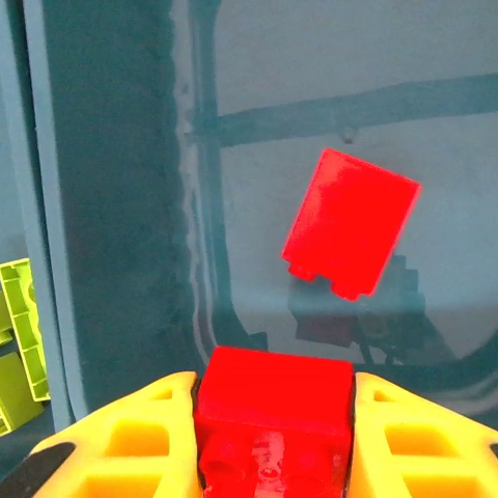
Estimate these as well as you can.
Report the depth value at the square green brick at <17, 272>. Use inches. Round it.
about 7 inches
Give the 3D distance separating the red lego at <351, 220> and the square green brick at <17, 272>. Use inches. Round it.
about 6 inches
